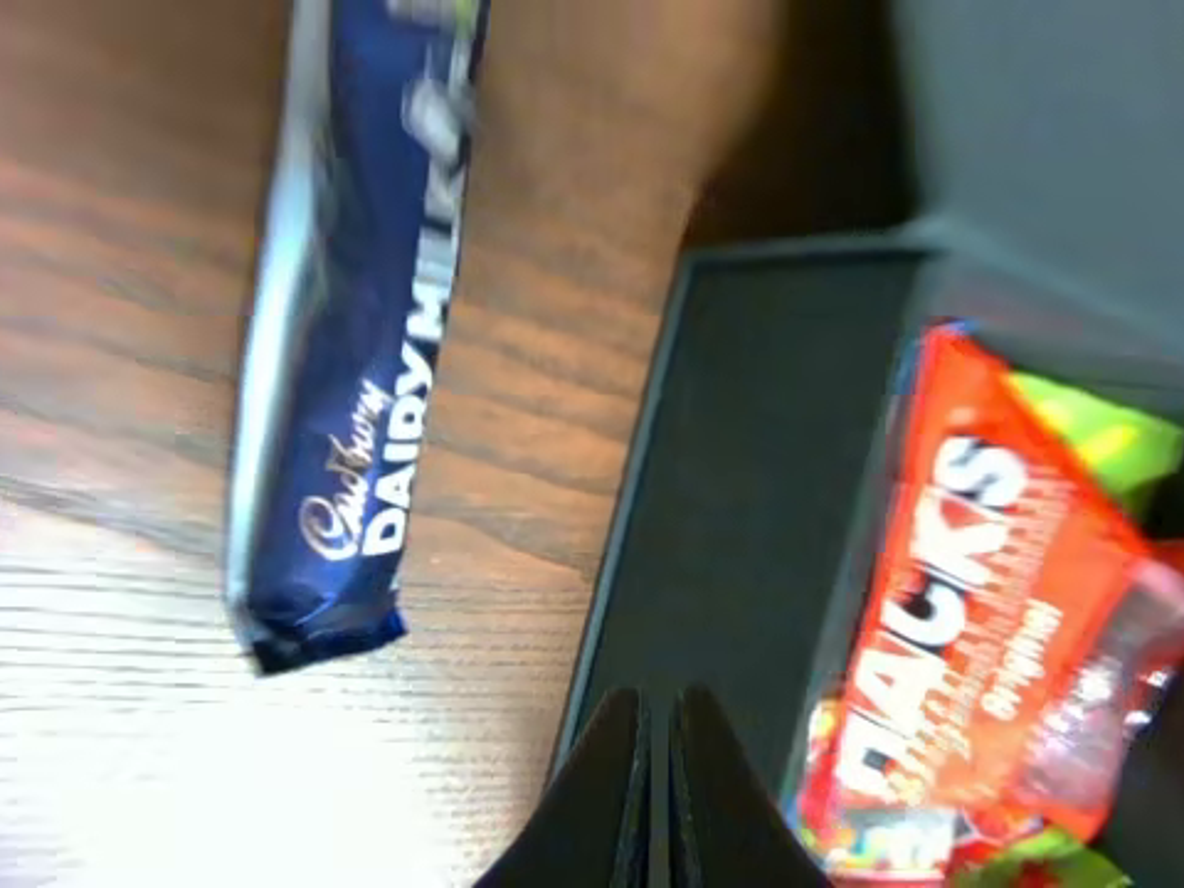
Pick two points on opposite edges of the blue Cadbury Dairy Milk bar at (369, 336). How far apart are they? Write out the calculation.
True span ≈ 3.8 cm
Opposite edges: (249, 319), (440, 347)
Apparent span = √((440 − 249)² + (347 − 319)²) = 193 px
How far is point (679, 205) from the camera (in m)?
0.20
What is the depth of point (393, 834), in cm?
19.1
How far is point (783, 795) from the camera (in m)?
0.14
